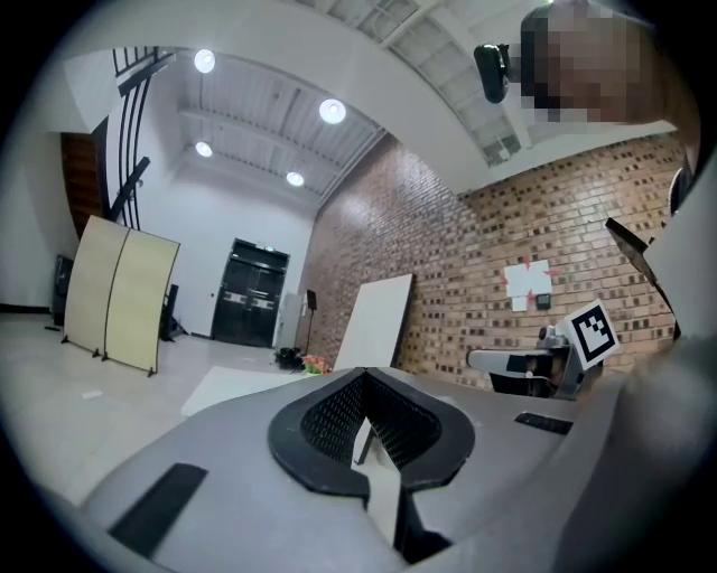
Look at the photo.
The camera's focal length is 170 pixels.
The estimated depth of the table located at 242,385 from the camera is 742 millimetres.
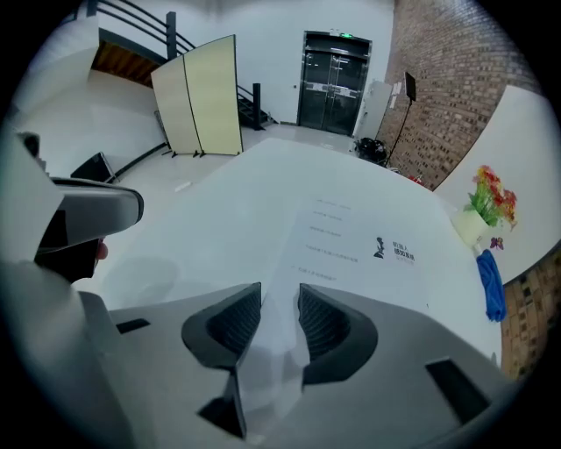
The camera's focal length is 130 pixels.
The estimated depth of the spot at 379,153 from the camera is 2239 millimetres.
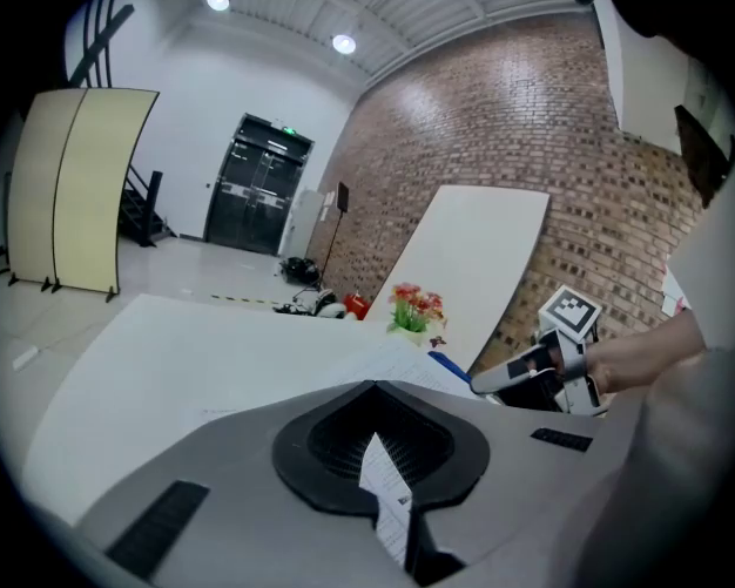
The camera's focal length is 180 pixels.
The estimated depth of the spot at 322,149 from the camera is 3941 millimetres.
